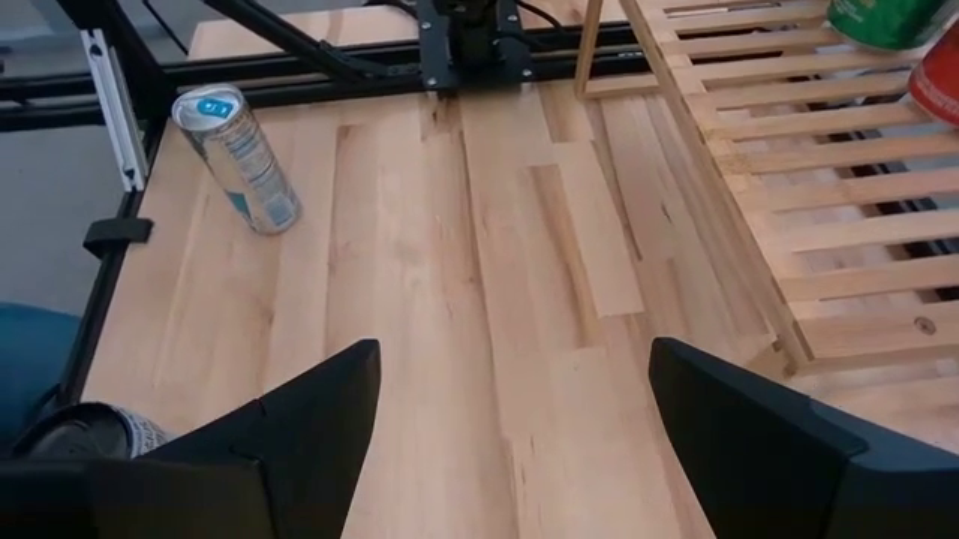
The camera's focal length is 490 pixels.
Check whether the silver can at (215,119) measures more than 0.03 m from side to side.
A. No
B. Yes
B
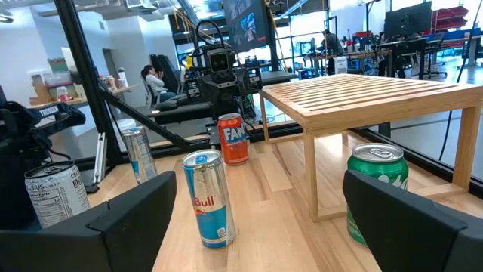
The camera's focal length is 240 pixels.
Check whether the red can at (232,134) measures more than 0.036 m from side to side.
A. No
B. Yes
B
